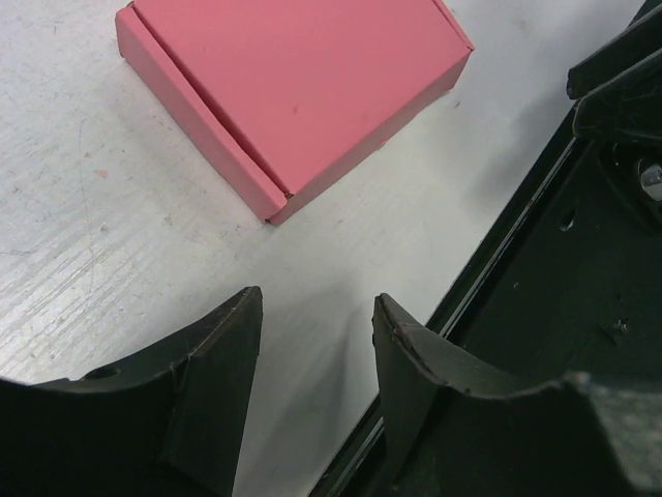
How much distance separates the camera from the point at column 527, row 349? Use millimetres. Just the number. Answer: 202
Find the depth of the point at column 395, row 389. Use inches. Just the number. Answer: 3.7
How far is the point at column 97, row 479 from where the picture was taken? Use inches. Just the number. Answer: 2.1
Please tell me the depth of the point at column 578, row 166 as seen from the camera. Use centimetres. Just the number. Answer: 24.6
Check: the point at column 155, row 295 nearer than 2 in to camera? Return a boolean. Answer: False
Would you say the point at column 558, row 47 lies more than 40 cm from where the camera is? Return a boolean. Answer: False
